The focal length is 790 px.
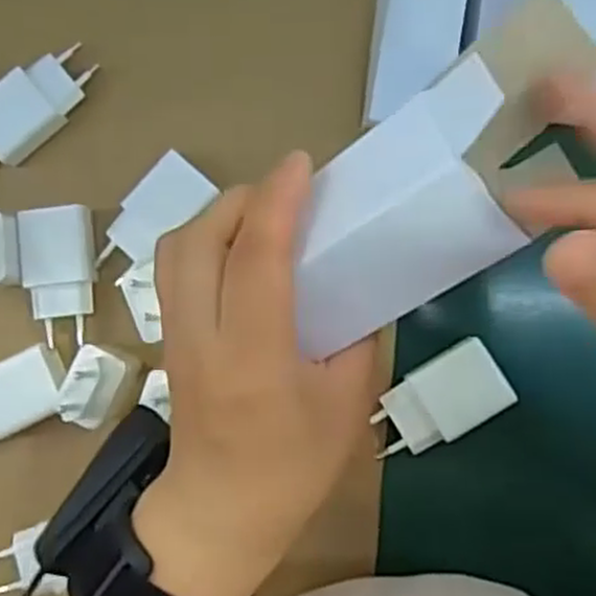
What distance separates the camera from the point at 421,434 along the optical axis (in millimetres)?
441

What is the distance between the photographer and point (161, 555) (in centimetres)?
27.1

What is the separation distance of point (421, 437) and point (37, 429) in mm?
221

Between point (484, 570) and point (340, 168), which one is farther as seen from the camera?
point (484, 570)

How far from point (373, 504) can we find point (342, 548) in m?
0.029

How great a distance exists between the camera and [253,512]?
267 millimetres

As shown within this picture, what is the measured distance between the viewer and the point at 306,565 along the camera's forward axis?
455mm

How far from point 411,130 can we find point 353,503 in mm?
274

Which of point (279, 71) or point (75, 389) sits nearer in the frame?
point (75, 389)

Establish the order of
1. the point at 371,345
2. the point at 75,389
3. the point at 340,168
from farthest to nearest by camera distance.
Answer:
1. the point at 75,389
2. the point at 371,345
3. the point at 340,168

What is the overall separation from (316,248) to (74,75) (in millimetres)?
275

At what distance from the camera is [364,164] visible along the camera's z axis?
9.81 inches

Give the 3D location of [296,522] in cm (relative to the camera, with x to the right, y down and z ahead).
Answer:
(-0.1, 7.5, 27.8)

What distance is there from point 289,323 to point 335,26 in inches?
11.39

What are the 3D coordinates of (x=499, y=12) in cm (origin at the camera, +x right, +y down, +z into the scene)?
(11.0, -15.6, 43.2)

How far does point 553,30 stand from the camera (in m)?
0.235

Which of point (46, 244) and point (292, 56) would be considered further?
point (292, 56)

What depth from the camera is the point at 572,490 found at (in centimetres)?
45.0

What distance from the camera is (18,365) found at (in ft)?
1.408

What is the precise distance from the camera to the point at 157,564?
0.890 feet

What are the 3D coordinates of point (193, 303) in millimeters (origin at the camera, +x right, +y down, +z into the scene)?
(-33, 2, 253)

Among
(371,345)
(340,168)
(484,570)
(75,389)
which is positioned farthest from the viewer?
(484,570)

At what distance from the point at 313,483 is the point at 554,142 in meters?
0.134
